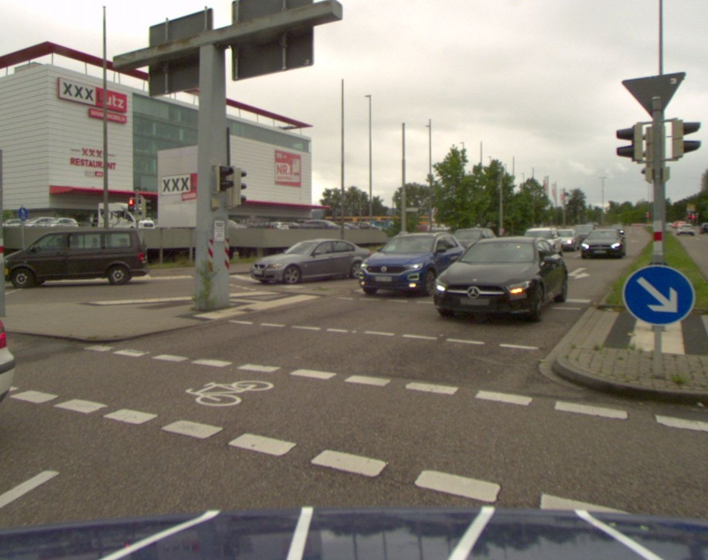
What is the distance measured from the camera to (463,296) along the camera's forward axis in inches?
393

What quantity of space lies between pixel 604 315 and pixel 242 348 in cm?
687

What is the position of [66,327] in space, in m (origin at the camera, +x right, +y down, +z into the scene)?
(-5.60, 0.91, 9.99)

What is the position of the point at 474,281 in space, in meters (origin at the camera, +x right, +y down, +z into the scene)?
(2.10, -0.01, 9.88)

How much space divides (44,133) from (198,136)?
259ft

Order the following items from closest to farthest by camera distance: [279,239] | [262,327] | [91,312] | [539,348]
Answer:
[539,348] < [262,327] < [91,312] < [279,239]

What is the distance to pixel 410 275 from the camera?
13504 mm

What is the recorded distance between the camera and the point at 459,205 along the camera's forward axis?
58745 millimetres

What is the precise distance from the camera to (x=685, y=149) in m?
7.97

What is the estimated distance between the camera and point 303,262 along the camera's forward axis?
1682cm

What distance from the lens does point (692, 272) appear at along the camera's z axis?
17496 mm

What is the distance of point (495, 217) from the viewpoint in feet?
232

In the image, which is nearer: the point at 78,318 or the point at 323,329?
the point at 323,329

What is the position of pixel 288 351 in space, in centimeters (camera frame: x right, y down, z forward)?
(-102, 104, 804)

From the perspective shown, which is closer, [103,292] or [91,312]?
[91,312]

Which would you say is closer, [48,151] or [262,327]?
[262,327]

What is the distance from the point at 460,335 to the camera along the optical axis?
898 centimetres

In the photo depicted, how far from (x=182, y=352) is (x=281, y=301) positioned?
546 cm

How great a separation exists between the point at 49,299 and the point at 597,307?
45.9 feet

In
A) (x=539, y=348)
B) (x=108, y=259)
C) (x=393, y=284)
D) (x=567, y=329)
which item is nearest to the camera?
(x=539, y=348)

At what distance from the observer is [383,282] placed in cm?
1385

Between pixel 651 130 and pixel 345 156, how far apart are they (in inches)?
1091

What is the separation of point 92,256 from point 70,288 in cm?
149
